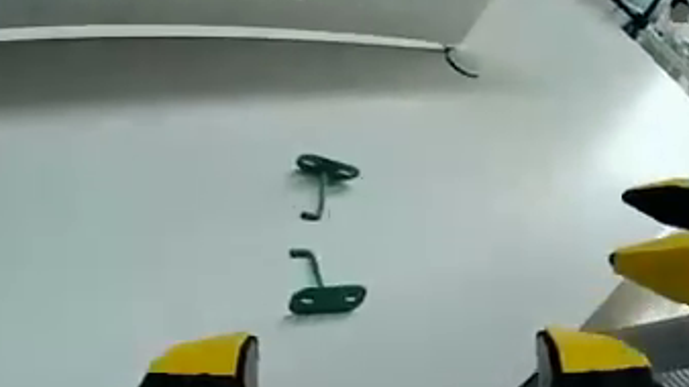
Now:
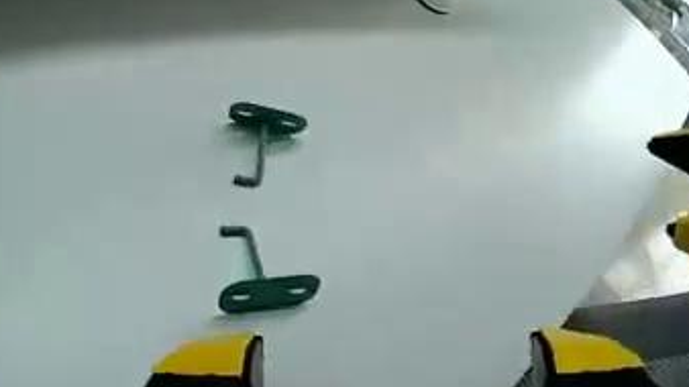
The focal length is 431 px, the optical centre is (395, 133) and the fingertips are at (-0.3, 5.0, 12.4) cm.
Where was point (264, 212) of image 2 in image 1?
[325, 239]
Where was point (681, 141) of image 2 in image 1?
[647, 193]
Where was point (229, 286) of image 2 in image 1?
[298, 291]
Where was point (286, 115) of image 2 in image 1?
[342, 165]
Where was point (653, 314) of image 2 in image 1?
[645, 335]
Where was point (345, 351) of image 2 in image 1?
[385, 348]
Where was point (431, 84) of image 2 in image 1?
[463, 141]
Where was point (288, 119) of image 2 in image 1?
[343, 168]
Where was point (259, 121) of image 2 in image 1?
[321, 169]
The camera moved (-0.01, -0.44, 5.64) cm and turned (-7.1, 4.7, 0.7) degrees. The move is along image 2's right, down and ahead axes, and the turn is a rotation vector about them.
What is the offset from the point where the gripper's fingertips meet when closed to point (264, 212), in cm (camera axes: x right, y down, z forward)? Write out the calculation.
Same point in image 1: (325, 239)
Lens distortion: too large to triangulate
Estimated depth ≈ 20.6 cm
Right of the camera ≈ -6.5 cm
Down from the camera ≈ 4.0 cm
From the fingertips = (right, down, depth) - fingertips = (-6.5, 4.0, 20.6) - (-0.3, 5.0, 12.4) = (-6.2, -1.0, 8.2) cm
Is that point where the fingertips would close? no
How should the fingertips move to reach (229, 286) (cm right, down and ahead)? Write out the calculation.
Same point in image 1: (298, 291)
Lens distortion: large, but it mostly cancels out here
With the camera's turn undone = (298, 291) rotated by (7.1, -4.7, -0.7) degrees = (266, 237)
Parallax in y = 237 - 286 = -49 px
Pixels from centre = 237 - 133 = 104 px
Depth = (focal length × move down - pixels from centre × move ahead) / parallax = (431 × (-0.44) - 104 × 5.64) / (-49) = (-189.64 - 586.56) / (-49) = -776.2 / (-49) = 15.8 cm
Right of the camera ≈ -6.8 cm
Down from the camera ≈ 6.3 cm
From the fingertips = (right, down, depth) - fingertips = (-6.8, 6.3, 15.8) - (-0.3, 5.0, 12.4) = (-6.5, 1.3, 3.4) cm
Is that point where the fingertips would close? no
